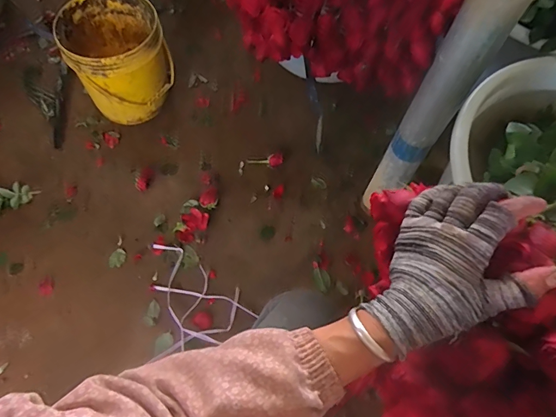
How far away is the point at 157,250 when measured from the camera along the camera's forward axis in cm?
99.2

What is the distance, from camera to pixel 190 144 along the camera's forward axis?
1.128 m

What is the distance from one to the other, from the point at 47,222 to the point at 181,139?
0.409 metres

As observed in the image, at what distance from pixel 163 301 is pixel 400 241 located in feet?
2.324

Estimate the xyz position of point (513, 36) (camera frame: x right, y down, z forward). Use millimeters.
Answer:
(494, -363, 866)

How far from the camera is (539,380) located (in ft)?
1.118

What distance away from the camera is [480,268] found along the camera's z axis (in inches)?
12.86

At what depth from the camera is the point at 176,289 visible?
96.0 cm

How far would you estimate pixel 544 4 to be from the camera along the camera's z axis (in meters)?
0.814

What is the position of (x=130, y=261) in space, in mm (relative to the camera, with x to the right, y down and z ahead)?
(-352, 125, 978)

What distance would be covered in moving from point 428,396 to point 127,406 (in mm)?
262

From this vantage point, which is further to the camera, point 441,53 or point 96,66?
point 96,66

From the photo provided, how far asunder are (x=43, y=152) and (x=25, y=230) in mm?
210

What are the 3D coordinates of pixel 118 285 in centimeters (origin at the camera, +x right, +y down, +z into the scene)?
(-37.3, 18.0, 95.7)

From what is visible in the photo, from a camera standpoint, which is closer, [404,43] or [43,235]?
[404,43]

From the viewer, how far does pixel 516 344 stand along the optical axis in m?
0.344

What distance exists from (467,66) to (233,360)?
53.7 centimetres

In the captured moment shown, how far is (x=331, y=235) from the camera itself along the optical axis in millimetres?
1065

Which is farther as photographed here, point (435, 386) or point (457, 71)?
point (457, 71)

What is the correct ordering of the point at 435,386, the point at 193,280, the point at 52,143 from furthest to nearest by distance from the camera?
1. the point at 52,143
2. the point at 193,280
3. the point at 435,386

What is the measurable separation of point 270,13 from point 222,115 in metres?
0.558

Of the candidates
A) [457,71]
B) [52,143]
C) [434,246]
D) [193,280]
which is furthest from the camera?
[52,143]

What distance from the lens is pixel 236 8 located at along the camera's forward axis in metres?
0.746
